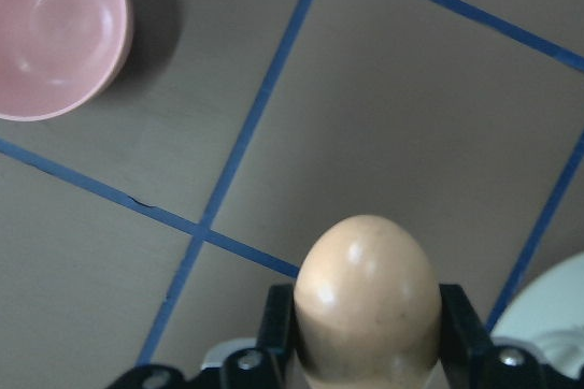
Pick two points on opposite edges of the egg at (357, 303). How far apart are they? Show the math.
Physical size ~ 4.1 cm
Endpoints: (295, 303), (440, 303)
Apparent size = 440 - 295 = 145 px
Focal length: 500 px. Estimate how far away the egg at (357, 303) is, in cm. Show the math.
Distance from the camera = focal length * physical size / apparent size = 500 * 4.1 / 145 = 14.1 cm
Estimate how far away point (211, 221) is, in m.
0.38
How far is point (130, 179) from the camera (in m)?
0.38
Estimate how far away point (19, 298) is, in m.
0.39
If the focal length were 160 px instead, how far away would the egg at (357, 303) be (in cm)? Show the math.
Distance from the camera = focal length * physical size / apparent size = 160 * 4.1 / 145 = 4.5 cm
